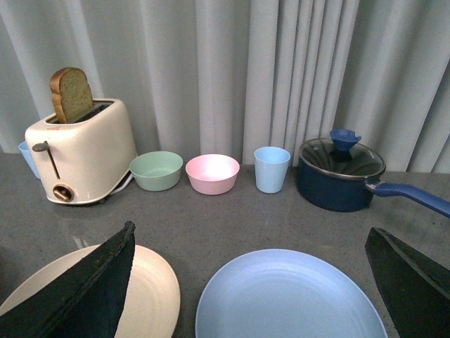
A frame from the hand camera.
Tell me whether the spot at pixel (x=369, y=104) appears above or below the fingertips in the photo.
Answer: above
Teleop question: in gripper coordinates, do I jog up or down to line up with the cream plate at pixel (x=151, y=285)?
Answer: down
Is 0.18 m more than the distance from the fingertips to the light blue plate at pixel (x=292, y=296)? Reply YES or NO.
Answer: NO
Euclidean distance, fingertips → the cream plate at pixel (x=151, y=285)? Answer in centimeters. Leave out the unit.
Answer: 33.5
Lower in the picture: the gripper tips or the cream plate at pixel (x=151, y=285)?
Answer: the cream plate at pixel (x=151, y=285)
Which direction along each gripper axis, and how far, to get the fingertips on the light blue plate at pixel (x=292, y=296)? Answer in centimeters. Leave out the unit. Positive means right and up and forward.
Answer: (8.3, -26.8, 16.9)
